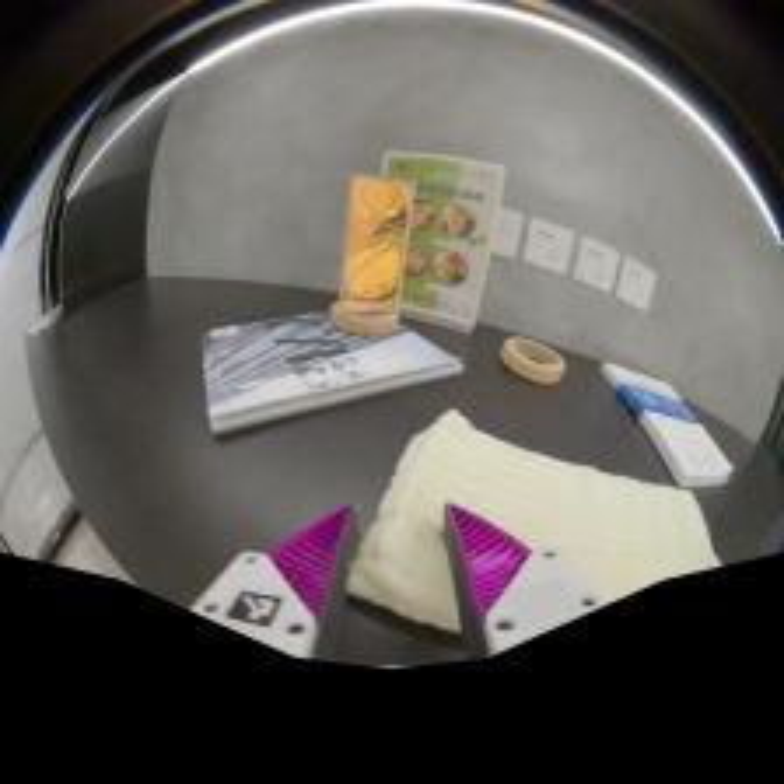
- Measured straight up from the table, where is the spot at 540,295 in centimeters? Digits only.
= 9.2
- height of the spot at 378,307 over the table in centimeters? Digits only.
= 4.9
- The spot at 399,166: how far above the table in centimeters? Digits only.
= 27.8
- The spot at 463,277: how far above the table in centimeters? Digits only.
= 9.5
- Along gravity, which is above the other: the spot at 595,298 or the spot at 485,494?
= spot at 595,298
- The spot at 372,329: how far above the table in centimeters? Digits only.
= 2.0
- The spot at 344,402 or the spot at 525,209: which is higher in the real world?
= spot at 525,209
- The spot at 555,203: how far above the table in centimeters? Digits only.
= 27.9
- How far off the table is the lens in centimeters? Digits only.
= 18.2
